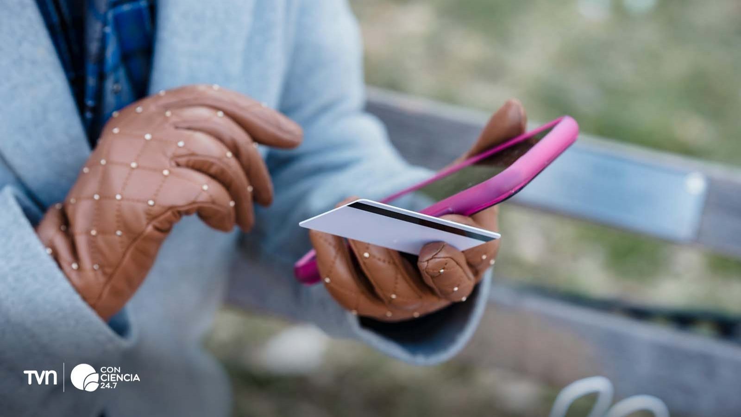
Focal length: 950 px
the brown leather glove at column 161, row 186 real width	8 centimetres
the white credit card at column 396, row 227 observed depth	43 centimetres
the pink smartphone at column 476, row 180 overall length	16 centimetres
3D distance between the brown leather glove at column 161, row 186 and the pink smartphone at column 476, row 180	16 centimetres
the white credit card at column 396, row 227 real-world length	9 centimetres
